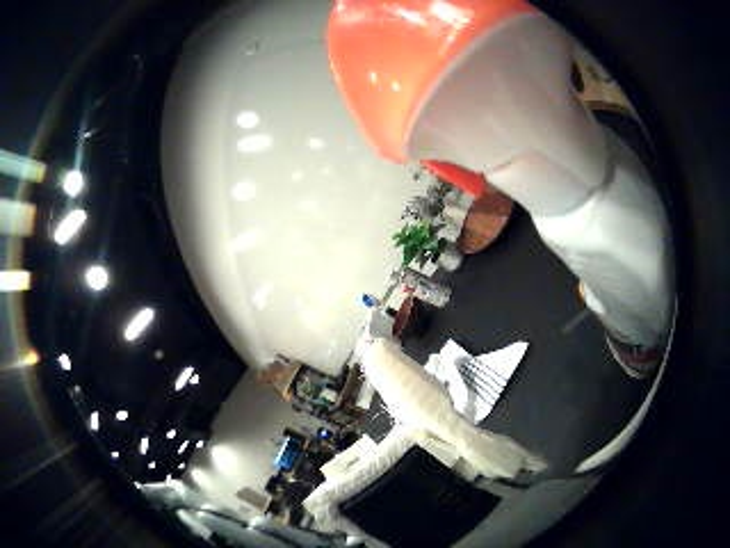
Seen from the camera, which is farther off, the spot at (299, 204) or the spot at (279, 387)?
spot at (279, 387)
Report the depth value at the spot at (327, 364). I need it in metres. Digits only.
1.93
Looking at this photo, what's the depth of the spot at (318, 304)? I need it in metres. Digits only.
1.30
